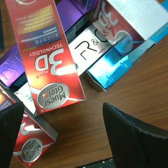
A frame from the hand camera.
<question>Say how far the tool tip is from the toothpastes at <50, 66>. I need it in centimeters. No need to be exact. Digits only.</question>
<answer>5</answer>
